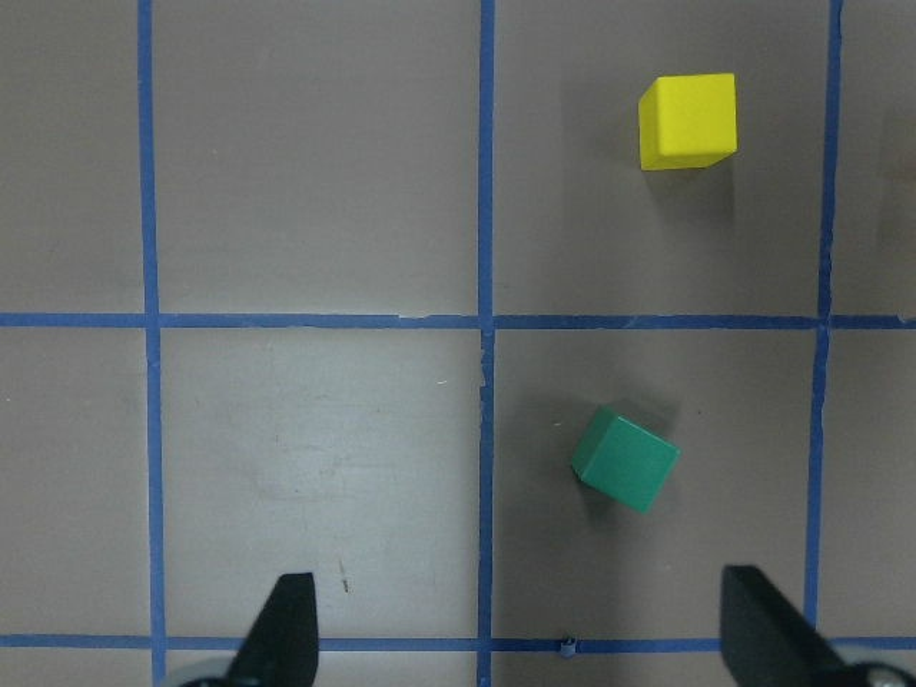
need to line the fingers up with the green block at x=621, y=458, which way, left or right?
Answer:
Right
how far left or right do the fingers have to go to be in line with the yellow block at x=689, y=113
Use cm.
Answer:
Right: 12.8 centimetres
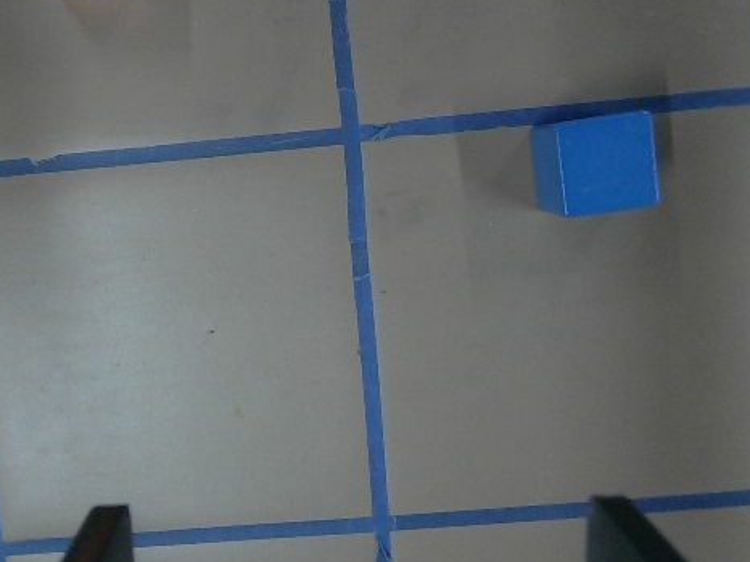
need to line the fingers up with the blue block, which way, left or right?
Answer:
Right
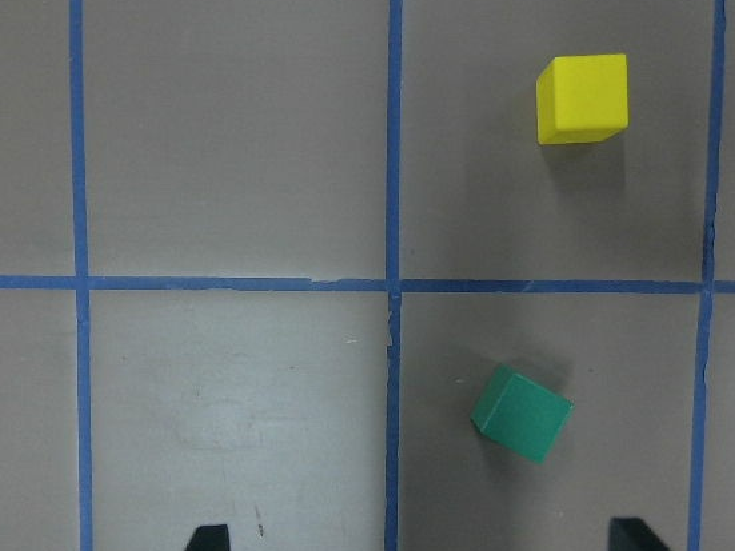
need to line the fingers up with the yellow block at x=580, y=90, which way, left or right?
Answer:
Right
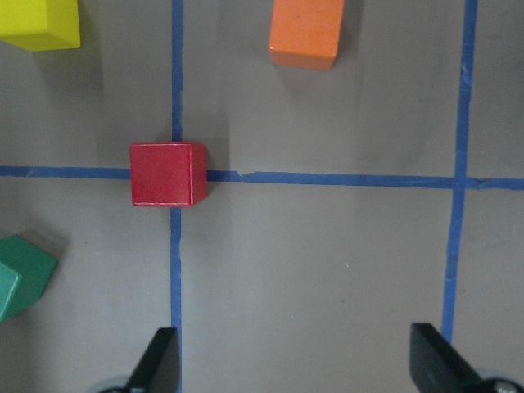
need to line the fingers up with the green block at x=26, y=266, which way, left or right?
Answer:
Left
